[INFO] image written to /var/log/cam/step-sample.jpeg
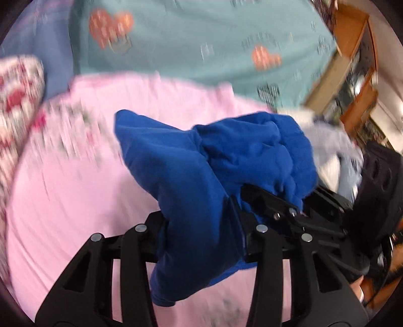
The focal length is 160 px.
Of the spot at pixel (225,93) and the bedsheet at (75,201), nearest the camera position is the bedsheet at (75,201).
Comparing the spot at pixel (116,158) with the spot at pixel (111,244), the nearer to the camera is the spot at pixel (111,244).
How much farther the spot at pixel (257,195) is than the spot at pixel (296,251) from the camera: 0.055m.
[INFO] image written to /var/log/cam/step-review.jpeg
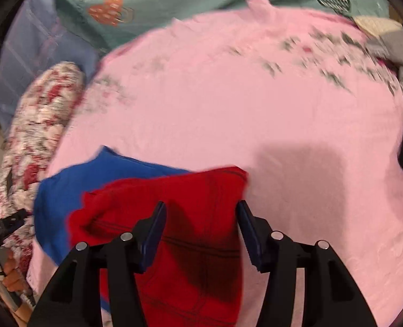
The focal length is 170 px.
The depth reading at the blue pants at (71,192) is 0.219m.
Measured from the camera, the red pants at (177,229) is 0.119m away.
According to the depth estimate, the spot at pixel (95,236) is 0.138m from the camera.
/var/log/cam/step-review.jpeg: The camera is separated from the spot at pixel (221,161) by 0.173m.
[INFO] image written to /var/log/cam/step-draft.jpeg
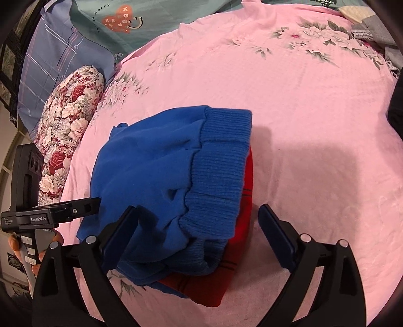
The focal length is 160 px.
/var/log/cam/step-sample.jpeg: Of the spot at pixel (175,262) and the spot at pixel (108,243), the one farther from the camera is the spot at pixel (175,262).
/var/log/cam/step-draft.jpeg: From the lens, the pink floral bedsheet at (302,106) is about 0.139m away.
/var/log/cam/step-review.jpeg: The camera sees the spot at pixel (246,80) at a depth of 0.215m.
